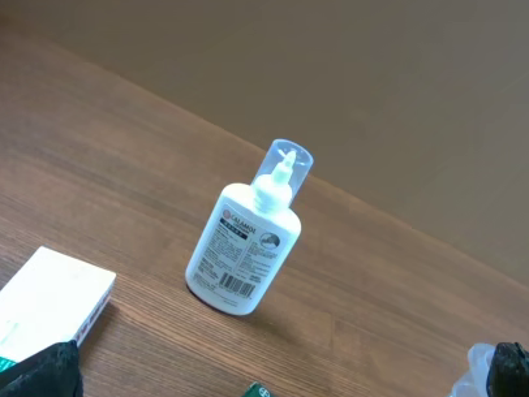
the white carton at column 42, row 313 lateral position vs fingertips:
Left by 136 millimetres
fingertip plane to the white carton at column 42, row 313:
114 millimetres
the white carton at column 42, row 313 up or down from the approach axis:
Down
